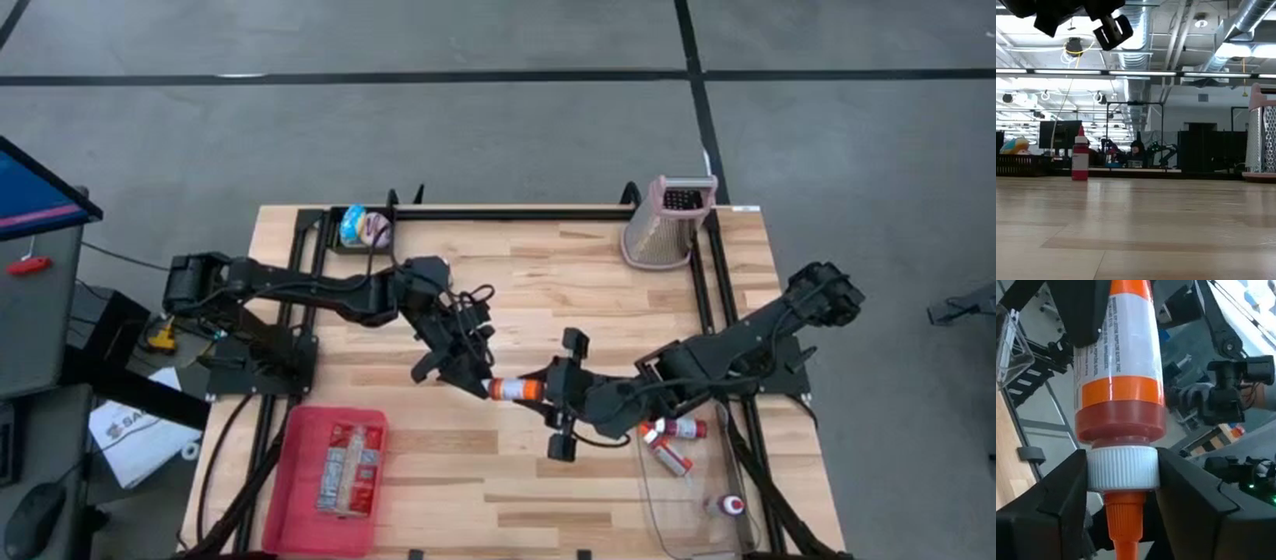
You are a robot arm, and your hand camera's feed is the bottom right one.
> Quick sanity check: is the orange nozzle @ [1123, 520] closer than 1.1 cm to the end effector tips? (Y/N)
N
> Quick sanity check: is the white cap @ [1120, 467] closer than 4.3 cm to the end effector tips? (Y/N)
Y
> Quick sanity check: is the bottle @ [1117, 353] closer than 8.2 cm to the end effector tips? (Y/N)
Y
